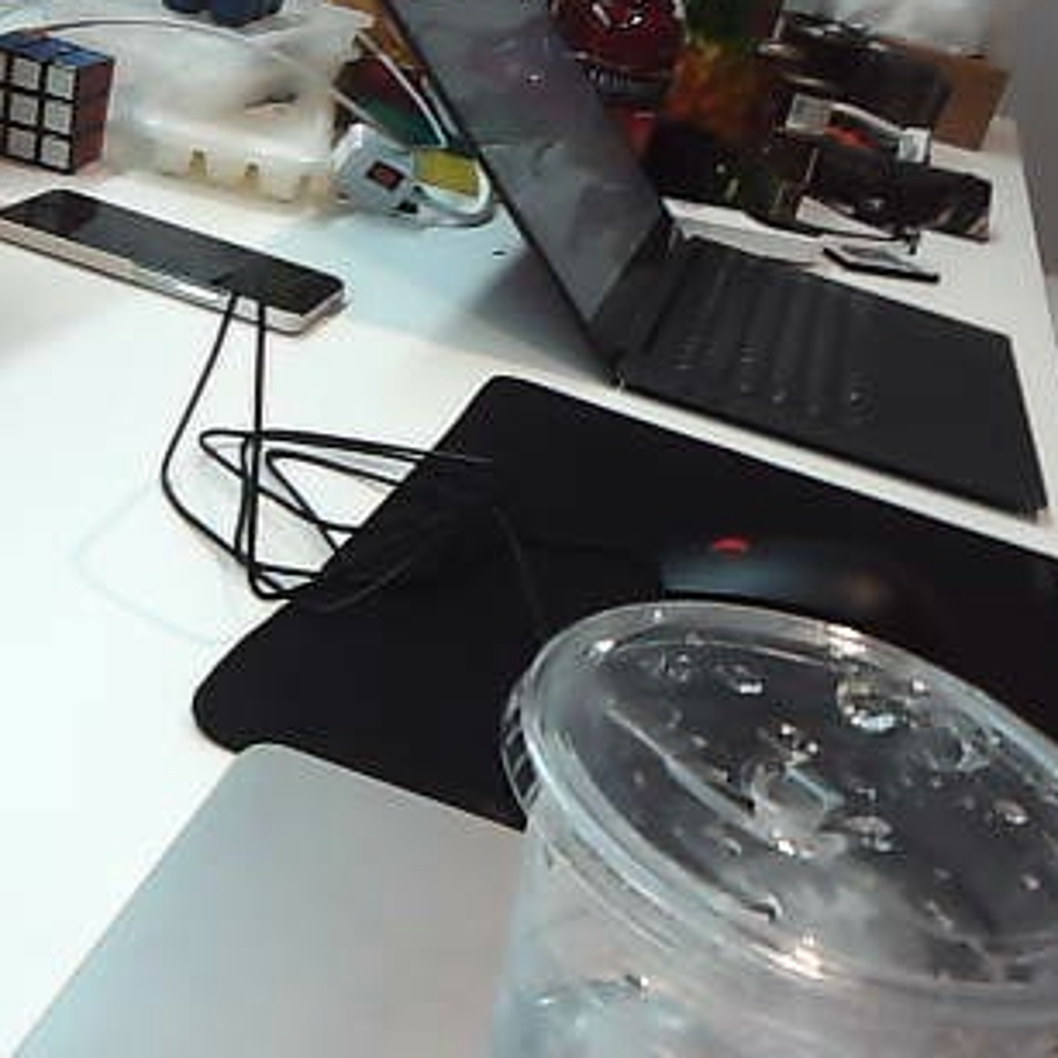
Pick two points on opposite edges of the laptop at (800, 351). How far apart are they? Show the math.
True size: about 34.7 cm
Opposite edges: (426, 68), (1008, 509)
Size in the image = sqrt((1008 - 426)^2 + (509 - 68)^2) = 730 px
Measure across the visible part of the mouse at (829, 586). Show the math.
True size: about 10.0 cm
Opposite edges: (664, 548), (933, 610)
Size in the image = sqrt((933 - 664)^2 + (610 - 548)^2) = 276 px
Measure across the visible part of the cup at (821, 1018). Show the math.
True size: about 7.9 cm
Opposite edges: (504, 980), (1055, 1047)
Size in the image = sqrt((1055 - 504)^2 + (1047 - 980)^2) = 555 px
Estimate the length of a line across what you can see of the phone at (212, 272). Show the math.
True size: about 16.3 cm
Opposite edges: (13, 207), (331, 311)
Size in the image = sqrt((331 - 13)^2 + (311 - 207)^2) = 335 px
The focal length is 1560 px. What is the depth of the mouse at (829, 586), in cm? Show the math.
Distance from the camera = focal length * true size / size in the image = 1560 * 10.0 / 276 = 56.5 cm
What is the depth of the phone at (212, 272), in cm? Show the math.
Distance from the camera = focal length * true size / size in the image = 1560 * 16.3 / 335 = 75.9 cm
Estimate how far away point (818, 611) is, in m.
0.561
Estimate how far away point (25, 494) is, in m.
0.539
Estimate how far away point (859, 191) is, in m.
1.286
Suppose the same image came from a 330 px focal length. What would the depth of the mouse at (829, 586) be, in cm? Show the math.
Distance from the camera = focal length * true size / size in the image = 330 * 10.0 / 276 = 12.0 cm
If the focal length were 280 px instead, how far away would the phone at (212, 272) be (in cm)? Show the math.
Distance from the camera = focal length * true size / size in the image = 280 * 16.3 / 335 = 13.6 cm
